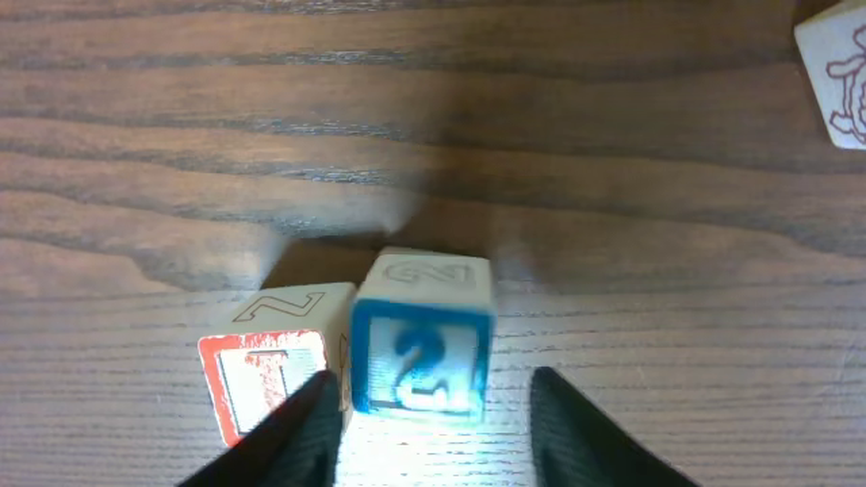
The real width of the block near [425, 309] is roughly three centimetres.
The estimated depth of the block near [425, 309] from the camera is nine centimetres.
